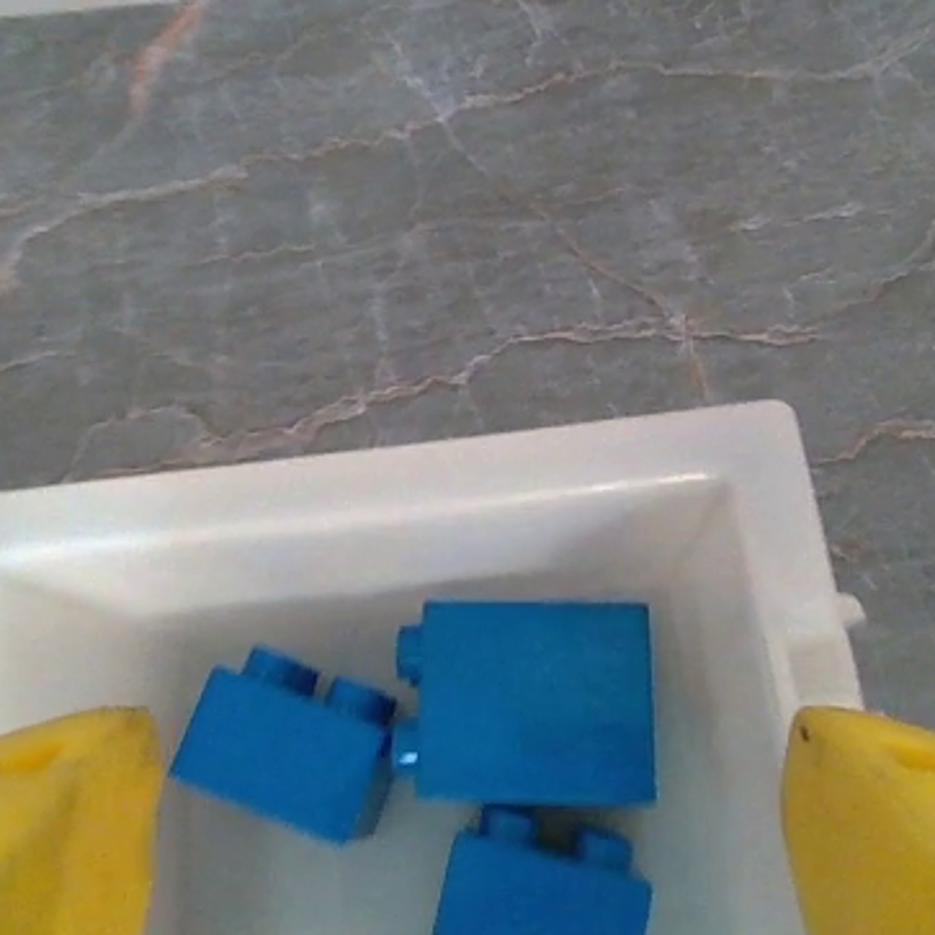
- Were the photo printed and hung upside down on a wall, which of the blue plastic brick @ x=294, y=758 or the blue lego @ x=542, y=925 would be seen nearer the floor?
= the blue plastic brick
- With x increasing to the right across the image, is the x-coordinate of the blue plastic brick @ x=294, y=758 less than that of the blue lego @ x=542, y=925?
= yes
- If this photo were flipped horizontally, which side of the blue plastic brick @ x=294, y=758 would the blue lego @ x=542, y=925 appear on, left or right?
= left
